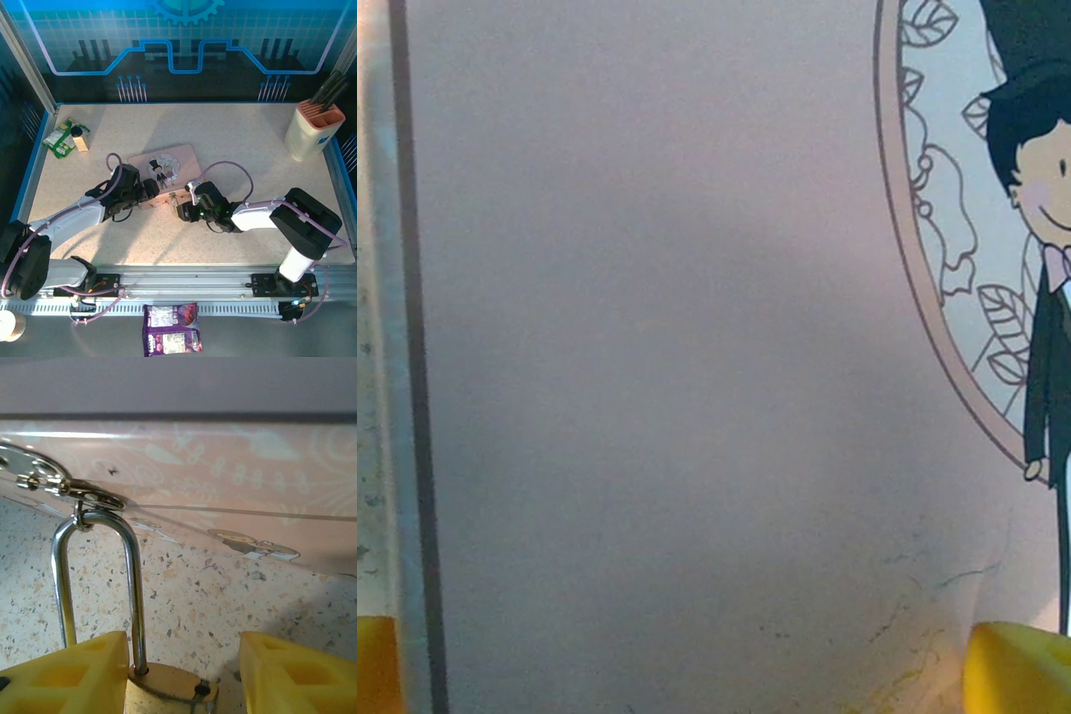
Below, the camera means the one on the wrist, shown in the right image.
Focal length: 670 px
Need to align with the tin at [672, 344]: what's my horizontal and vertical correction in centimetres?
left by 0.1, then up by 4.1
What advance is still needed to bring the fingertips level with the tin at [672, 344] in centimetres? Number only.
1.3
